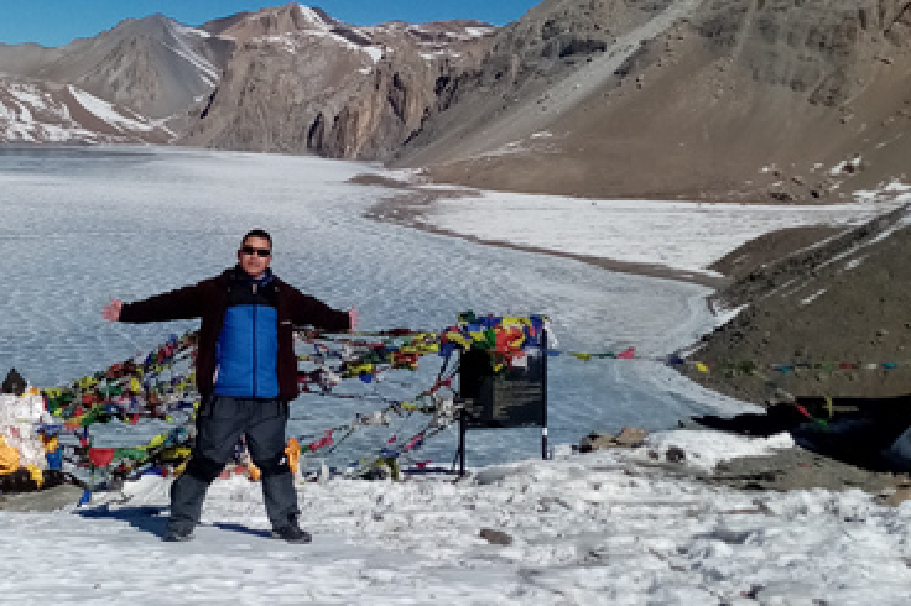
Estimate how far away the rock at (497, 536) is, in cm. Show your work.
Edges: (478, 533), (513, 540)
Real size ≈ 18.8 cm
Size in pixels = √((513 − 478)² + (540 − 533)²) = 36 px
Focal length ≈ 1030 px
Distance from the camera = focal length × real size ÷ size in pixels = 1030 × 18.8 ÷ 36 = 537.9 cm
